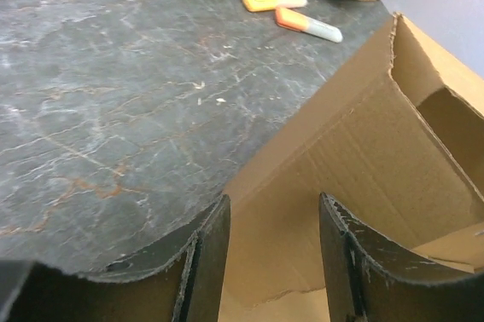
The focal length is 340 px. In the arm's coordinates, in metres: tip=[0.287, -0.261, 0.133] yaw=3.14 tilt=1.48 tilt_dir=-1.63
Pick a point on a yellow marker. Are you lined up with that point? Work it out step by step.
Yellow marker: pixel (257, 2)
Going straight down, the gripper lands at: (185, 268)
Error right in the picture ≈ 0.031 m
Error up in the picture ≈ 0.322 m
Picture right, in the arm's axes = (cos(yaw), sin(yaw)) = (cos(3.14), sin(3.14)) = (-1.000, 0.002)
Picture up, in the arm's axes = (-sin(yaw), cos(yaw)) = (-0.002, -1.000)
Move = error right × picture right + error up × picture up = 0.031 × (-1.000, 0.002) + 0.322 × (-0.002, -1.000) = (-0.032, -0.322) m
Goal = tip + move = (0.287, -0.261) + (-0.032, -0.322) = (0.255, -0.583) m
Length of the move = √((-0.032)² + (-0.322)²) = 0.324 m
Lined up (within 0.02 m)? 0.324 ≥ 0.02, so no
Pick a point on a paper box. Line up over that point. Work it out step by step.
Paper box: pixel (395, 138)
Going straight down, the gripper lands at: (185, 268)
Error right in the picture ≈ 0.023 m
Error up in the picture ≈ 0.011 m
Picture right, in the arm's axes = (cos(yaw), sin(yaw)) = (cos(3.14), sin(3.14)) = (-1.000, 0.002)
Picture up, in the arm's axes = (-sin(yaw), cos(yaw)) = (-0.002, -1.000)
Move = error right × picture right + error up × picture up = 0.023 × (-1.000, 0.002) + 0.011 × (-0.002, -1.000) = (-0.023, -0.011) m
Goal = tip + move = (0.287, -0.261) + (-0.023, -0.011) = (0.264, -0.272) m
Length of the move = √((-0.023)² + (-0.011)²) = 0.025 m
Lined up to begin with (within 0.02 m)? 0.025 ≥ 0.02, so no
